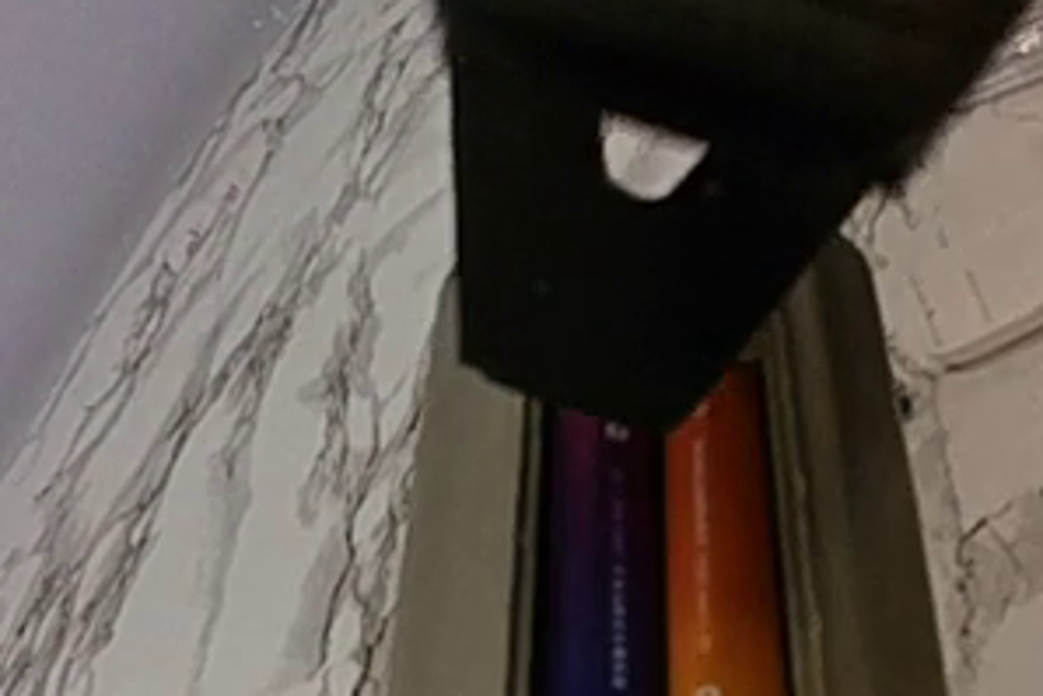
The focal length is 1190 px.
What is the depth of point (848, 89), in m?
0.033
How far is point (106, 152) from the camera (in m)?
0.676
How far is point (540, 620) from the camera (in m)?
0.097
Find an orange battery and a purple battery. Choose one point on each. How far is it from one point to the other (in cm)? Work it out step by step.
Orange battery: pixel (722, 585), depth ~ 9.8 cm
Purple battery: pixel (596, 627), depth ~ 9.6 cm
Gap in the image plane ~ 1.1 cm
Depth gap = 9.8 - 9.6 = 0.2 cm
Distance = sqrt(gap in the image plane**2 + depth gap**2) = sqrt(1.1**2 + 0.2**2) = 1.1 cm
